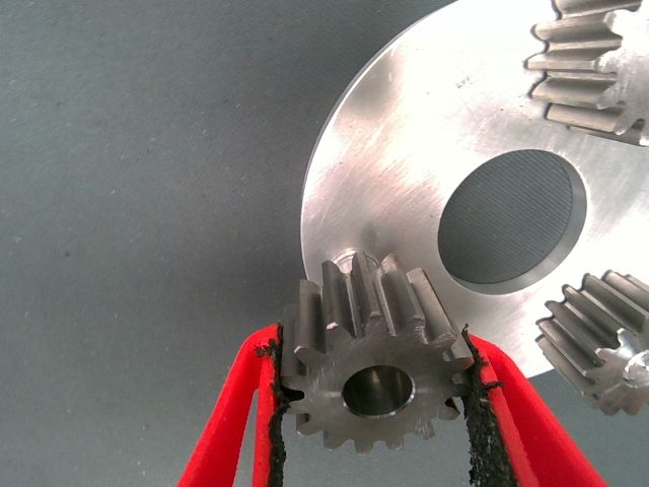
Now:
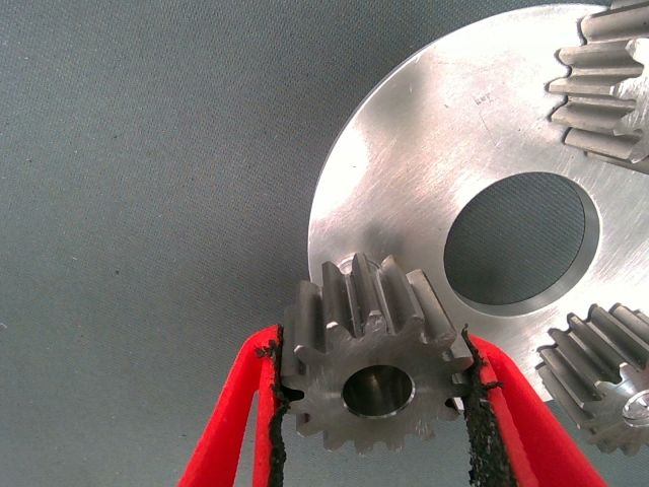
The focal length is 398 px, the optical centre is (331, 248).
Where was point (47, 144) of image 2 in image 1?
out of view
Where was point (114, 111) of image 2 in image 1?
[55, 74]
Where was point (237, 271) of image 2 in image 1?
[200, 251]
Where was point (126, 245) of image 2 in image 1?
[76, 224]
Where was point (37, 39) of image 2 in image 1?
out of view
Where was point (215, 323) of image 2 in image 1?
[177, 306]
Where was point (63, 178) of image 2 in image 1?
out of view
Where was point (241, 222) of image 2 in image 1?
[203, 199]
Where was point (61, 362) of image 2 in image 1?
[7, 354]
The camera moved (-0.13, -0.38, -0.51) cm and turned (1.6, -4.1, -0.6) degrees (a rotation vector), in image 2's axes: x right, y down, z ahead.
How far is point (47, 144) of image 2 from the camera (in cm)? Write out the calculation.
Same point in image 1: out of view, so can't triangulate
Estimated depth ≈ 12.0 cm
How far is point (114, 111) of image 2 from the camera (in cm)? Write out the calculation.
Same point in image 1: (55, 74)
Lens distortion: small
Without the rotation = (55, 74) rotated by (-1.6, 4.1, 0.6) degrees = (100, 92)
Disparity in y = 92 - 111 = -19 px
Pixels from centre = 92 - 248 = -156 px
Depth = (focal length · move down - pixels from centre · move ahead) / disparity = (398 · (-0.38) - (-156) · (-0.51)) / (-19) = (-151.24 - 79.56) / (-19) = -230.8 / (-19) = 12.1 cm
